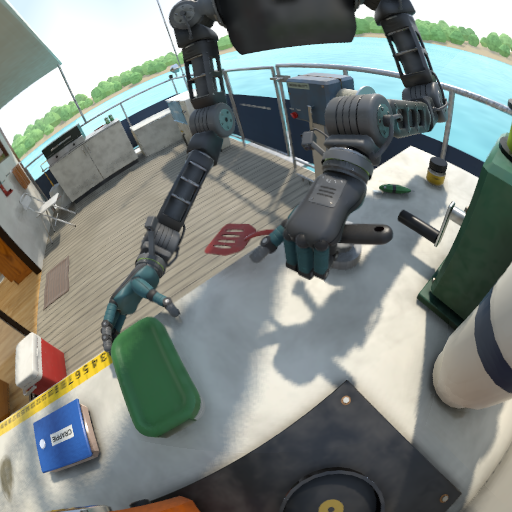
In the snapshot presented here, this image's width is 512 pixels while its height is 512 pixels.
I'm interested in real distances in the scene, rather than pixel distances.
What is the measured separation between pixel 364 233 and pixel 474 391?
0.662 feet

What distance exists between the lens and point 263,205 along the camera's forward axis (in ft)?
6.619

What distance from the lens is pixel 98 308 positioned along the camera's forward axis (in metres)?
1.682

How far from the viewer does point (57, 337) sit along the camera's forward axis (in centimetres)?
157.2

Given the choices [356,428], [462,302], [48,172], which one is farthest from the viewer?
[48,172]

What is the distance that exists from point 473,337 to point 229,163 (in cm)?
278.9

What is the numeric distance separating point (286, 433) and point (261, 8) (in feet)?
2.665

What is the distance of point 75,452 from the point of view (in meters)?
0.233

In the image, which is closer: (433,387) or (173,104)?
(433,387)

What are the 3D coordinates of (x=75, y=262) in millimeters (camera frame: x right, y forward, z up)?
(-1914, 2183, -69)

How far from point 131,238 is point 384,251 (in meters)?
2.261

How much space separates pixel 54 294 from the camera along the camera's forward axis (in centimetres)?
193.0

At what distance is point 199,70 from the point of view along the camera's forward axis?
510 mm

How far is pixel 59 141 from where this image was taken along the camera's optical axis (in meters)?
2.573

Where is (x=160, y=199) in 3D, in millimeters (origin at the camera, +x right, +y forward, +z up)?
(-1022, 2507, 605)

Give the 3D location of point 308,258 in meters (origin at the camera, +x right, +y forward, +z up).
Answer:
(0.059, 0.276, -0.003)

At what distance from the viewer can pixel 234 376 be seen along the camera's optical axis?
0.325m

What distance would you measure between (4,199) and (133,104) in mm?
21725

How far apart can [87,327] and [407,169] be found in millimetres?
2133

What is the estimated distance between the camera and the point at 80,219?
282.3cm

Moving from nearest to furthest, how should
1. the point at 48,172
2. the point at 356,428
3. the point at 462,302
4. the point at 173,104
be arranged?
the point at 356,428 < the point at 462,302 < the point at 173,104 < the point at 48,172

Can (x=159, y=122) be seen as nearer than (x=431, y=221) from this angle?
No
